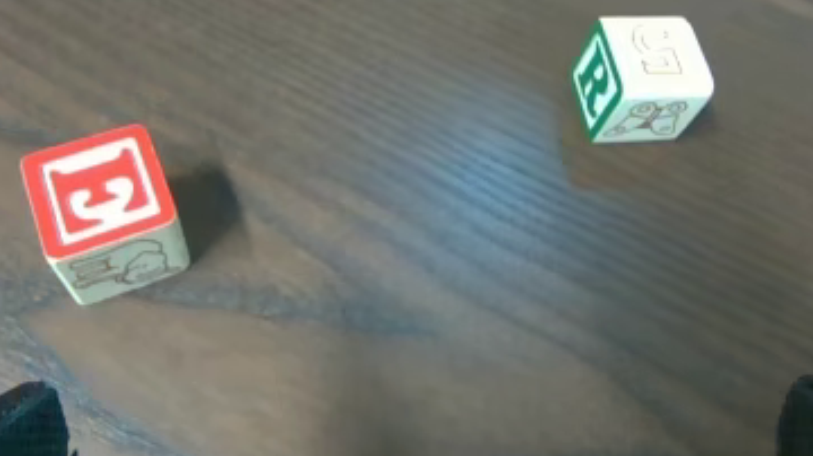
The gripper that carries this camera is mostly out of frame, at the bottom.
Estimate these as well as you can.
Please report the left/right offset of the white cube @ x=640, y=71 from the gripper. 68 mm right.
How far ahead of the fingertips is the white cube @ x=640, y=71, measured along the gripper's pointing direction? 140 mm.
